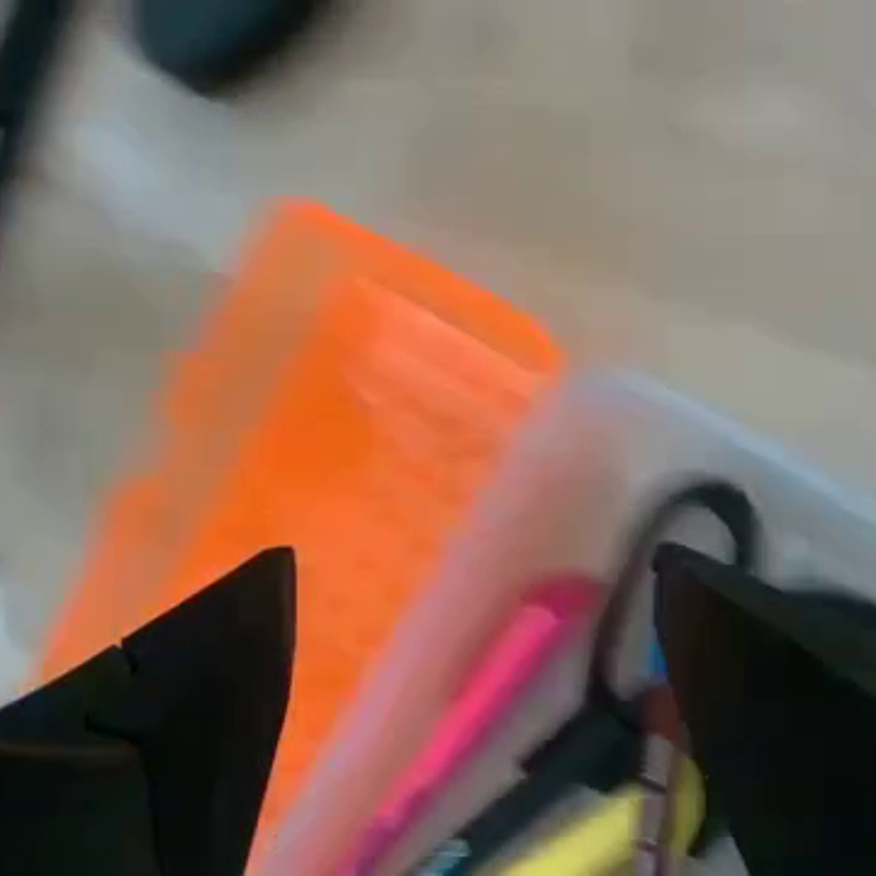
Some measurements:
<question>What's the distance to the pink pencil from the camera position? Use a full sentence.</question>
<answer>From the lens, the pink pencil is about 20.2 cm away.</answer>
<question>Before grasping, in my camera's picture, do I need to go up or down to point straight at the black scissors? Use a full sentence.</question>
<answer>Per the wrist feed, pointing the jaws at the black scissors needs a move down.</answer>
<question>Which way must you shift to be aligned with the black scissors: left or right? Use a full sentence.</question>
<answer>The side of the gripper that the black scissors is on is the right.</answer>
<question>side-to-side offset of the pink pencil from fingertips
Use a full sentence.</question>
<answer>For the fingers to line up with the pink pencil, the hand should shift 3.1 cm right.</answer>
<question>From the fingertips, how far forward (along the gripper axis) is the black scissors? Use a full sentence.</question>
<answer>Counting only the direction the gripper points, the black scissors is ahead of the jaw tips by 4.4 cm.</answer>
